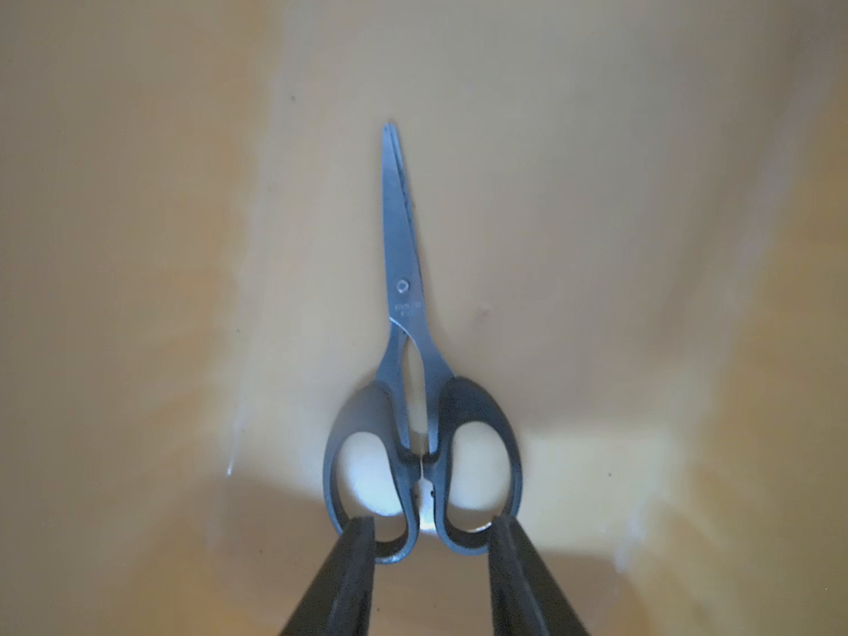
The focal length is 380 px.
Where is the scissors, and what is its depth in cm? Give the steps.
Pixel: (457, 400)
Edges: (387, 123), (422, 478)
Size in pixels = sqrt((422 - 387)^2 + (478 - 123)^2) = 357 px
Real size ≈ 10.1 cm
Distance from the camera = focal length * real size / size in pixels = 380 * 10.1 / 357 = 10.8 cm
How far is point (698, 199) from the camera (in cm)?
11.0
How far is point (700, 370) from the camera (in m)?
0.12
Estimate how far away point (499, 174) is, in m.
0.11
